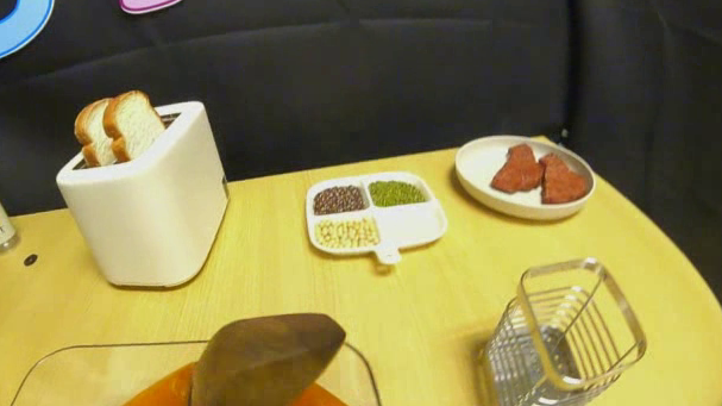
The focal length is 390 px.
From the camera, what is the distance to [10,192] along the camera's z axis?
0.499m

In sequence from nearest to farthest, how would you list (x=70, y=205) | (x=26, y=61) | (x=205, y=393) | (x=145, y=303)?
(x=205, y=393)
(x=70, y=205)
(x=145, y=303)
(x=26, y=61)

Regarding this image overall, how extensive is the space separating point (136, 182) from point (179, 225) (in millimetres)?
72

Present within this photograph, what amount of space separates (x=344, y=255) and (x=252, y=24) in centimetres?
42.7

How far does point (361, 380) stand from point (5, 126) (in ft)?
2.354

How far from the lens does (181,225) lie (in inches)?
13.57

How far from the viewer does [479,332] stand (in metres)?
0.304

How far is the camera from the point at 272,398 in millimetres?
85

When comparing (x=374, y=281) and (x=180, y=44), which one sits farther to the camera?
(x=180, y=44)

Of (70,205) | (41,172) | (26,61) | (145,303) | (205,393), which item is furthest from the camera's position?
(41,172)

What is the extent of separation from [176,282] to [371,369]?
0.748 ft

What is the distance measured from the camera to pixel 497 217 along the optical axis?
0.450m

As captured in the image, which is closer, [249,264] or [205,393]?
[205,393]

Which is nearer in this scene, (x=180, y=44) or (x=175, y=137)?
(x=175, y=137)

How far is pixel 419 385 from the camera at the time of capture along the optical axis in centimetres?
26.2

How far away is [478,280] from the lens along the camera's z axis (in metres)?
0.361

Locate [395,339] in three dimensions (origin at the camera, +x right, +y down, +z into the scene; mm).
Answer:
(36, 127, 304)

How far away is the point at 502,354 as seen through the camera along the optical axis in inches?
9.45

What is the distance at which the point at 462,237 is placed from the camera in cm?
42.3

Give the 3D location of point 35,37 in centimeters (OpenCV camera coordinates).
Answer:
(-49.9, -32.2, 39.8)

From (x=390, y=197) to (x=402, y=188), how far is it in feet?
0.090

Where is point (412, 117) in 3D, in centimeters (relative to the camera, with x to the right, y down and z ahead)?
(10.4, -17.8, 71.0)

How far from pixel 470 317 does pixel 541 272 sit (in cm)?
9.9
